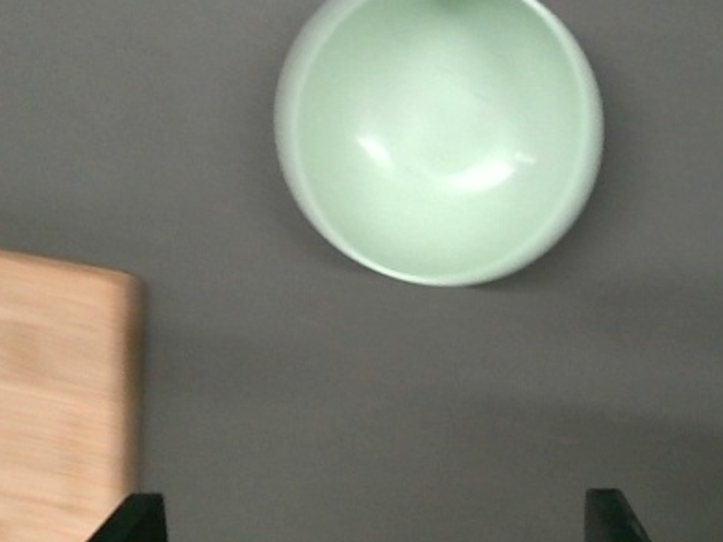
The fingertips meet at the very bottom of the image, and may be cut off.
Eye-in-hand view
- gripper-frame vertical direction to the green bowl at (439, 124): Up.
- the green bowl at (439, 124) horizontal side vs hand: Right.
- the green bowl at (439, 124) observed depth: 35.6 centimetres.
